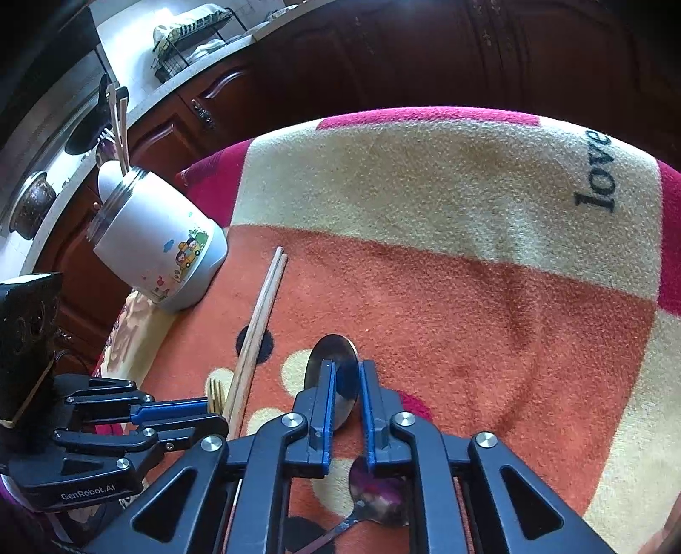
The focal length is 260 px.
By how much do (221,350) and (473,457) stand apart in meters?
0.173

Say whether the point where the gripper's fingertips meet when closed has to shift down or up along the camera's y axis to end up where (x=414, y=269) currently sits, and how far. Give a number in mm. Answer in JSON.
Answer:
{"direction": "up", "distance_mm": 55}

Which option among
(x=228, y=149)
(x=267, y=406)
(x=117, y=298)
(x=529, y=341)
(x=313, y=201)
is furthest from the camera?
(x=117, y=298)

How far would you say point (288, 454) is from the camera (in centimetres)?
6.8

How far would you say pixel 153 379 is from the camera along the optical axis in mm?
200

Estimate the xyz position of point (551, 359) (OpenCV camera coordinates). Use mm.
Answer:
(93, 25, 88)

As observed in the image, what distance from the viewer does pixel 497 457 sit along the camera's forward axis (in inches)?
2.22

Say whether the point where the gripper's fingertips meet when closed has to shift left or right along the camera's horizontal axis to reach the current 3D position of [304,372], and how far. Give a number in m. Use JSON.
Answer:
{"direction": "left", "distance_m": 0.022}

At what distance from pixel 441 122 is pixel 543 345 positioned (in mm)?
133

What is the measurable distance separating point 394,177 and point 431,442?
140 mm

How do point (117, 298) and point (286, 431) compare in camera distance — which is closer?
point (286, 431)

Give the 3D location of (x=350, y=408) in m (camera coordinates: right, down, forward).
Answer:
(0.003, 0.048, 0.113)

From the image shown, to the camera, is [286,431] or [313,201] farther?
[313,201]

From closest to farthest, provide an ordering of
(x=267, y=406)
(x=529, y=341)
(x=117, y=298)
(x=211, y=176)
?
(x=529, y=341), (x=267, y=406), (x=211, y=176), (x=117, y=298)

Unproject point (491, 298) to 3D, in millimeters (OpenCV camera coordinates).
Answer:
(72, -2, 113)

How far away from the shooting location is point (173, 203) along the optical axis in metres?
0.180

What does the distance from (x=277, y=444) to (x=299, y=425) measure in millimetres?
11

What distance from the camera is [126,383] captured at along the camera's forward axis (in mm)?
131

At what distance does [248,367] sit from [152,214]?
5.71 inches

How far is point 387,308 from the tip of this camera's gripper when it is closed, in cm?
4.1

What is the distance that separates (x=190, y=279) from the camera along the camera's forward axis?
203 millimetres

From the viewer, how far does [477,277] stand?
11.9 centimetres

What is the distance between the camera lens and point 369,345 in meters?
0.133

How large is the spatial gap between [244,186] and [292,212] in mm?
82

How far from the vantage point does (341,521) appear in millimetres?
94

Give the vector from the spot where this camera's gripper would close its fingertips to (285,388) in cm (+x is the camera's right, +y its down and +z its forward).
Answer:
(-3.4, 1.2, 1.2)

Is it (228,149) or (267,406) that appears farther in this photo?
(228,149)
